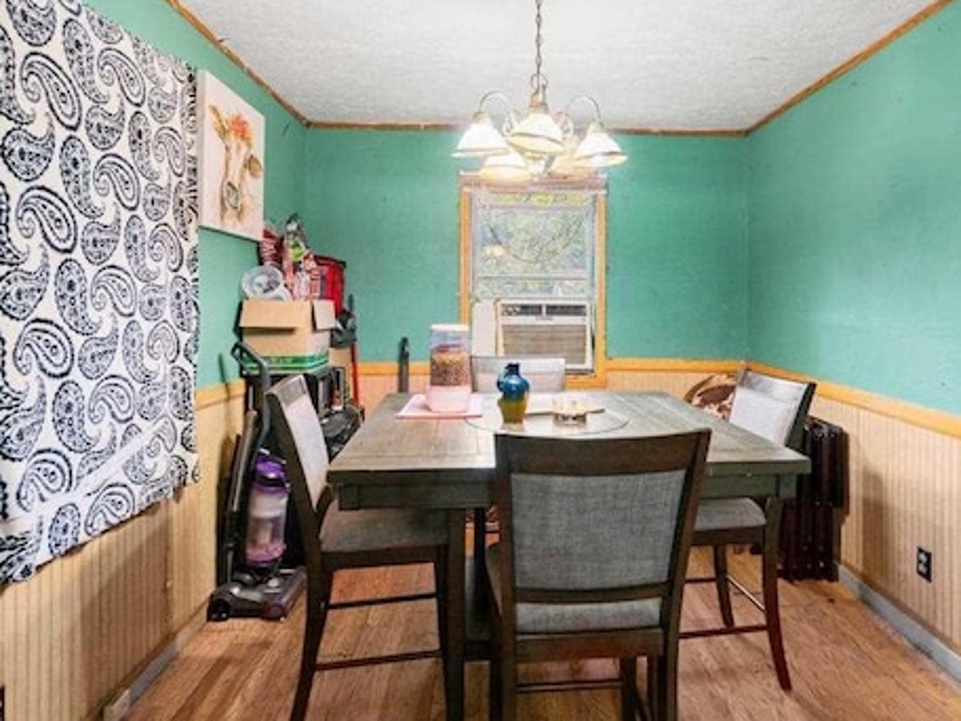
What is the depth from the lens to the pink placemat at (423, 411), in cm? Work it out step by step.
Opposite edges: (400, 409), (483, 410)
True span parallel to the image plane ≈ 32.1 cm
Apparent span = √((483 - 400)² + (410 - 409)²) = 83 px
Focal length ≈ 630 px
Depth = focal length × true span / apparent span = 630 × 32.1 / 83 = 243.7 cm
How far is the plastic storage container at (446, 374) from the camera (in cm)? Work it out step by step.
Opposite edges: (449, 324), (449, 414)
True span parallel to the image plane ≈ 35.6 cm
Apparent span = 414 - 324 = 90 px
Depth = focal length × true span / apparent span = 630 × 35.6 / 90 = 249.2 cm
